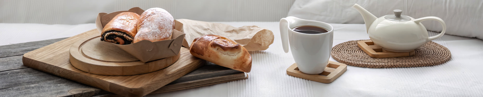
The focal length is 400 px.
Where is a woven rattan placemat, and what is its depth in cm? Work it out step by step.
Pixel: (366, 60)
Edge pixels: (332, 55), (450, 56)
Apparent size = sqrt((450 - 332)^2 + (56 - 55)^2) = 118 px
Real size: about 33.5 cm
Depth = focal length * real size / apparent size = 400 * 33.5 / 118 = 113.6 cm
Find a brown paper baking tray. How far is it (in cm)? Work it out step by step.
Pixel: (146, 46)
Edge pixels: (95, 22), (178, 51)
Apparent size = sqrt((178 - 95)^2 + (51 - 22)^2) = 88 px
Real size: about 20.4 cm
Depth = focal length * real size / apparent size = 400 * 20.4 / 88 = 92.7 cm
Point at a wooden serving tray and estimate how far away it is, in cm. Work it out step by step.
Pixel: (111, 59)
Edge pixels: (70, 53), (170, 65)
Apparent size = sqrt((170 - 70)^2 + (65 - 53)^2) = 101 px
Real size: about 24.3 cm
Depth = focal length * real size / apparent size = 400 * 24.3 / 101 = 96.2 cm
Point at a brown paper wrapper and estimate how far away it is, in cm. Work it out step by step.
Pixel: (229, 32)
Edge pixels: (176, 20), (273, 39)
Apparent size = sqrt((273 - 176)^2 + (39 - 20)^2) = 99 px
Real size: about 30.8 cm
Depth = focal length * real size / apparent size = 400 * 30.8 / 99 = 124.4 cm
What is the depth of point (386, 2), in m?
1.422
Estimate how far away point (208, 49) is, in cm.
98.7
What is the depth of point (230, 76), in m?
0.994
